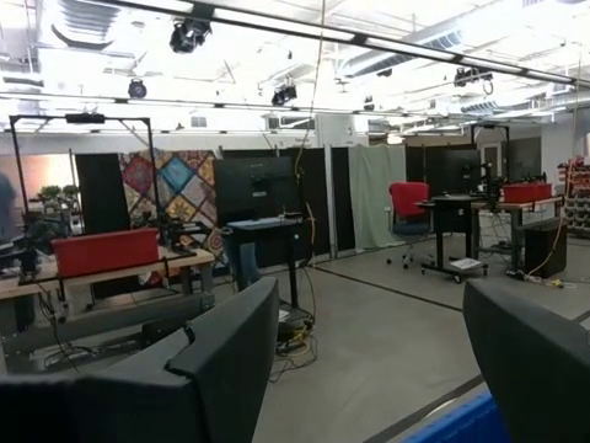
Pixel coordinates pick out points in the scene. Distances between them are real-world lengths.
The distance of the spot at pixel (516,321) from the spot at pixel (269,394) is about 229.3 cm.
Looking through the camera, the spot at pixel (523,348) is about 7.4 cm away.
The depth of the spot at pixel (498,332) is 8.2 cm.
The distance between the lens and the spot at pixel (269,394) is 217.3 cm.
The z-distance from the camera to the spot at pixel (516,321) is 7.6 cm.
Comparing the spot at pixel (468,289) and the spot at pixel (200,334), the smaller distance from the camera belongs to the spot at pixel (200,334).
